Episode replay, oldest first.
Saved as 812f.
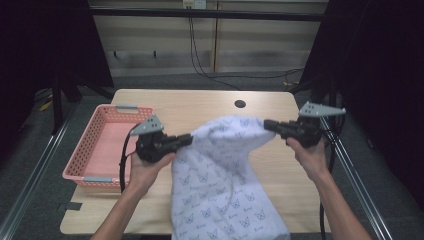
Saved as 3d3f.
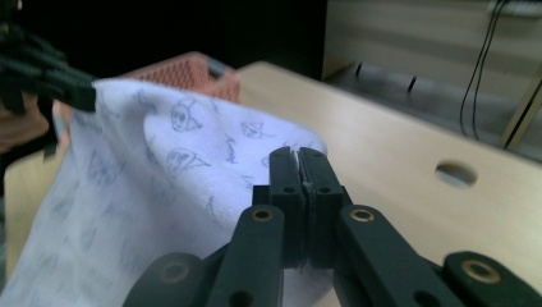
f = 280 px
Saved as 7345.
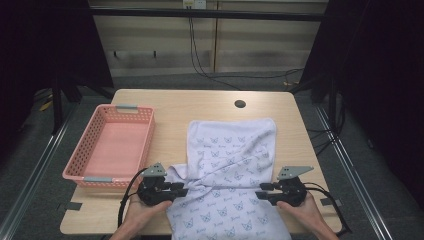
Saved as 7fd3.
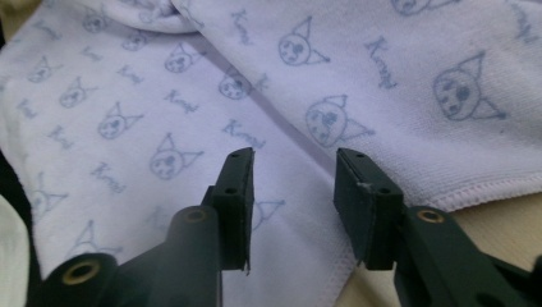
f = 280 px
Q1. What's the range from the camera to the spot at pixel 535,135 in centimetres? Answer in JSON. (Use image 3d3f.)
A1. {"result_cm": 126.8}

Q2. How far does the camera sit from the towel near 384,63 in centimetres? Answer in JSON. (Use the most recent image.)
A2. {"result_cm": 12.5}

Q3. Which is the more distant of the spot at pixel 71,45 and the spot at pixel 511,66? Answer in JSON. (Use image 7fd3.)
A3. {"result": "spot at pixel 71,45"}

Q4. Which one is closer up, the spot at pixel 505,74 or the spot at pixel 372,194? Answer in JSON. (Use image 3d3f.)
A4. {"result": "spot at pixel 372,194"}

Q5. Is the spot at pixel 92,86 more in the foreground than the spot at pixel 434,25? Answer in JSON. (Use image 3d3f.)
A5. {"result": true}

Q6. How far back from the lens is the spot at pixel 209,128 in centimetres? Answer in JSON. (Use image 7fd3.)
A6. {"result_cm": 15.7}

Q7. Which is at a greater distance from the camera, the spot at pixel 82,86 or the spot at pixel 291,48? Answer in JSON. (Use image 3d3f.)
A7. {"result": "spot at pixel 291,48"}

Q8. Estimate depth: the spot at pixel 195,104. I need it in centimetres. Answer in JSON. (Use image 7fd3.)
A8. {"result_cm": 16.9}

